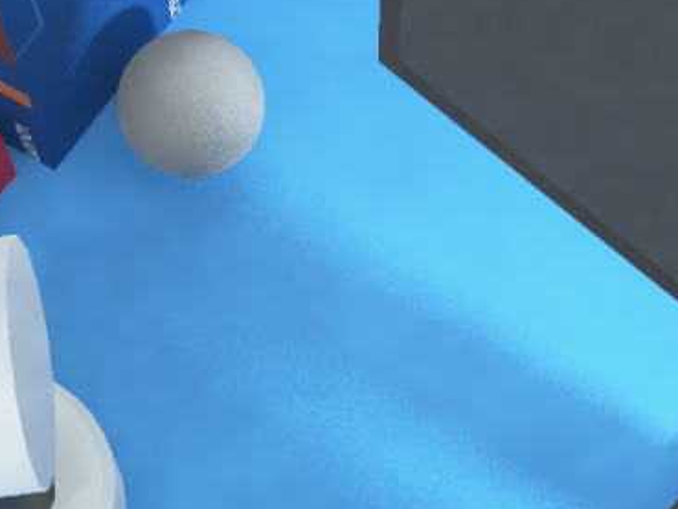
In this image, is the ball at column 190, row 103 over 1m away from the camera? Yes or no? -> No
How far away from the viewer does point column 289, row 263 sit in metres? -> Looks like 0.597m.
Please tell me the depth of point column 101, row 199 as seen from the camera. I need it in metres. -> I'd say 0.611m.
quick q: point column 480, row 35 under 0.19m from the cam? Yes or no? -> No
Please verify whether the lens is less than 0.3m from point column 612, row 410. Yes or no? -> No
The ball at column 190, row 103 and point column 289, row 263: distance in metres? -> About 0.075m apart.
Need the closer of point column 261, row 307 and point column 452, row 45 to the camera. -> Point column 452, row 45, by the look of it.
